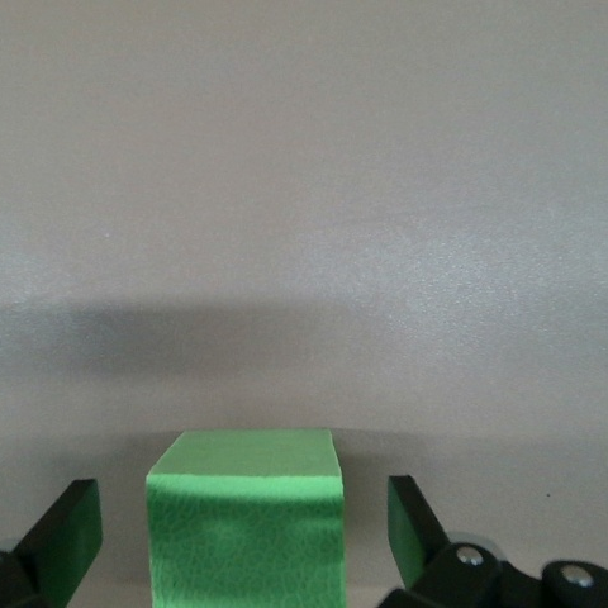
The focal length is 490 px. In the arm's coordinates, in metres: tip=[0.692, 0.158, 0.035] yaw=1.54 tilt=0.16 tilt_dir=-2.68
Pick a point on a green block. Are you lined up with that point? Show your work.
Green block: pixel (245, 503)
Going straight down, the gripper lands at: (245, 484)
Offset right in the picture ≈ 0.003 m
Offset up in the picture ≈ 0.002 m
Picture right, in the arm's axes = (cos(yaw), sin(yaw)) = (cos(1.54), sin(1.54)) = (0.031, 1.000)
Picture up, in the arm's axes = (-sin(yaw), cos(yaw)) = (-1.000, 0.031)
Move = offset right × picture right + offset up × picture up = 0.003 × (0.031, 1.000) + 0.002 × (-1.000, 0.031) = (-0.002, 0.003) m
New position = tip + move = (0.692, 0.158) + (-0.002, 0.003) = (0.690, 0.161) m
Length of the move = √((-0.002)² + 0.003²) = 0.004 m
Lined up (within 0.02 m)? 0.004 < 0.02, so yes
